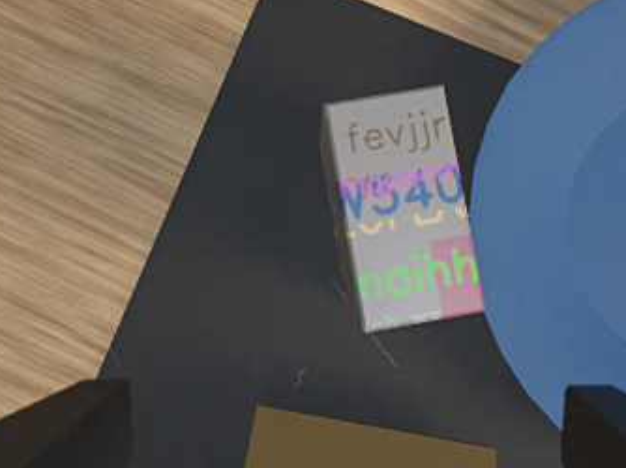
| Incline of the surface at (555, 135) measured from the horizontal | 27° |
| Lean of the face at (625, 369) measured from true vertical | 62° |
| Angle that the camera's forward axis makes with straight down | 0° |
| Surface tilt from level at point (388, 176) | 0° |
